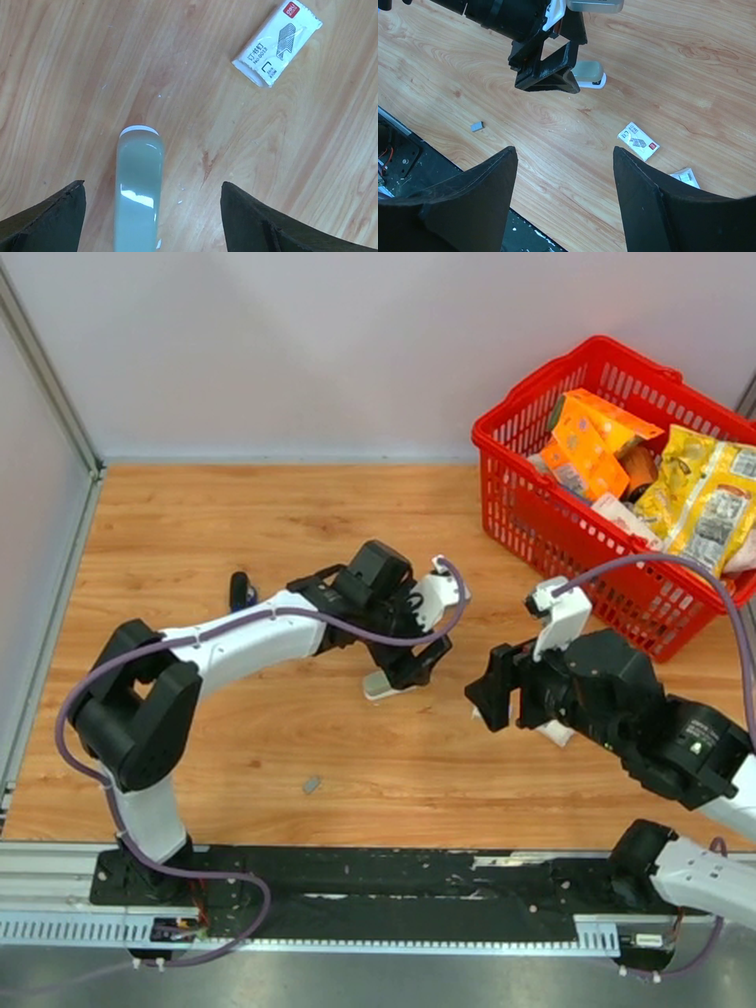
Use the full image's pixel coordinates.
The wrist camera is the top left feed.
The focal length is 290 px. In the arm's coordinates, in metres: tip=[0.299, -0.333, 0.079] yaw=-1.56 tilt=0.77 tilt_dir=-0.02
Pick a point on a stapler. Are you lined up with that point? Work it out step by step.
Stapler: pixel (137, 212)
Going straight down, the gripper lands at: (151, 180)
Gap right in the image ~ -0.008 m
Gap up in the image ~ -0.020 m
Image right, in the arm's axes = (cos(yaw), sin(yaw)) = (cos(-1.56), sin(-1.56)) = (0.011, -1.000)
Image up, in the arm's axes = (-sin(yaw), cos(yaw)) = (1.000, 0.011)
Move = gap right * image right + gap up * image up = -0.008 * (0.011, -1.000) + (-0.020) * (1.000, 0.011) = (-0.020, 0.008) m
Goal = tip + move = (0.299, -0.333) + (-0.020, 0.008) = (0.279, -0.325) m
Distance to move = sqrt((-0.020)**2 + 0.008**2) = 0.022 m
Lined up (within 0.02 m)? 0.022 >= 0.02, so no
